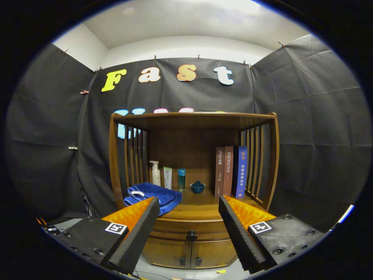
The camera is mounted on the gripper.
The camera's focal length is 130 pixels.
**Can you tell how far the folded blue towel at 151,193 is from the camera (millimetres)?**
430

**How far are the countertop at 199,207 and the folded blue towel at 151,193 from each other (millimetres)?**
198

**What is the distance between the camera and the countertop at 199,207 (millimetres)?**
417

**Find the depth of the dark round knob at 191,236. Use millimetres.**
304

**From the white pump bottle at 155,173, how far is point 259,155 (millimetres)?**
500

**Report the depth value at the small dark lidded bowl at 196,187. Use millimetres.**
552

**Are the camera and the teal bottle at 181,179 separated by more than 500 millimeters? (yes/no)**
Yes

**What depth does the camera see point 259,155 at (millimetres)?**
484

